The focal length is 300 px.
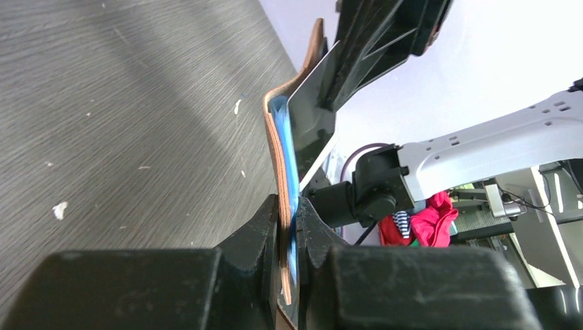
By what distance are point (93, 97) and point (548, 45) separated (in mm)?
702

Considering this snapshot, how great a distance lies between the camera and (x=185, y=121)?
0.278 metres

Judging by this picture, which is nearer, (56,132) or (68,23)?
(56,132)

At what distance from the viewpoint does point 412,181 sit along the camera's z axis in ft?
1.184

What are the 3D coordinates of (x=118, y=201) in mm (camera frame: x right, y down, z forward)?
(-115, 23, 196)

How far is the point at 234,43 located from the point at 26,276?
1.157 feet

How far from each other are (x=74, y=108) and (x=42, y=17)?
6.3cm

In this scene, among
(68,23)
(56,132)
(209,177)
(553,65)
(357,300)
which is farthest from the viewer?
(553,65)

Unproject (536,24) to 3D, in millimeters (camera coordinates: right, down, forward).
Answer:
(429, -249, 514)

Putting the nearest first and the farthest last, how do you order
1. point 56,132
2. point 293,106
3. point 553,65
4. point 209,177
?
point 293,106 < point 56,132 < point 209,177 < point 553,65

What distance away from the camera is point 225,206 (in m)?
0.289

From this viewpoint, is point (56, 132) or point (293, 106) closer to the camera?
point (293, 106)

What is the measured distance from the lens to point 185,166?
0.260m

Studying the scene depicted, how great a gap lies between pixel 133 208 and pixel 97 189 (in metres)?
0.027

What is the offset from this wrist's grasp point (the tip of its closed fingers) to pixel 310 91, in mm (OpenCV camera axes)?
(13, -60, 17)

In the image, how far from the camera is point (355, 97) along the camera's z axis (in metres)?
0.664

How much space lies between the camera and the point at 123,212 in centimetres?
19.7

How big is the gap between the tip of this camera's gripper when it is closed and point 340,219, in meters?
0.280

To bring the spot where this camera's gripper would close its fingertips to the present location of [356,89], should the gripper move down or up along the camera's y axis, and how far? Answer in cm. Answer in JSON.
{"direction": "up", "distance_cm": 7.0}

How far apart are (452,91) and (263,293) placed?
2.172 ft

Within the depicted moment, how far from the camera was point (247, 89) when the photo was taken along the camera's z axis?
0.404 m

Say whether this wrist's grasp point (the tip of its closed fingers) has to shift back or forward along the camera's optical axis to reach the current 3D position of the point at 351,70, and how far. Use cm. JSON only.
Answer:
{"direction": "forward", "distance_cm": 2.8}

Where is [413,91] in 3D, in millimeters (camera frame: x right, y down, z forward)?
(260, -162, 630)

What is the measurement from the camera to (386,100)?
25.72 inches

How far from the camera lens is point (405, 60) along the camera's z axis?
0.694 feet

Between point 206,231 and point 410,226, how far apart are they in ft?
2.155

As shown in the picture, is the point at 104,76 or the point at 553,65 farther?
the point at 553,65
